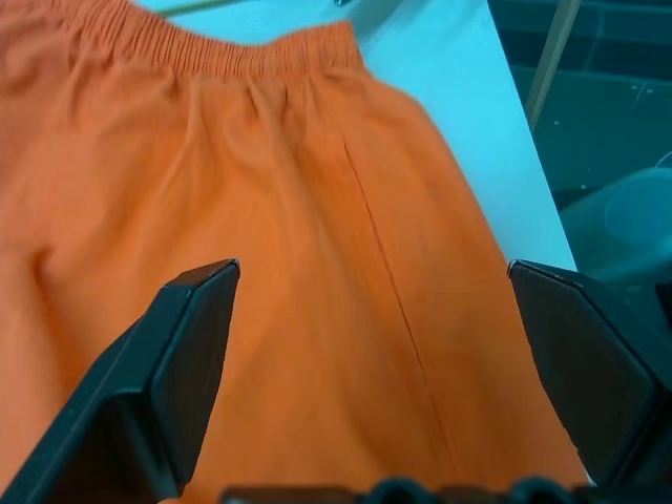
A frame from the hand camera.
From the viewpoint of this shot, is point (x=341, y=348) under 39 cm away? yep
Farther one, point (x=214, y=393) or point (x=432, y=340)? point (x=432, y=340)
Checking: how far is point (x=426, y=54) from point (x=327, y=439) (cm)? 25.0
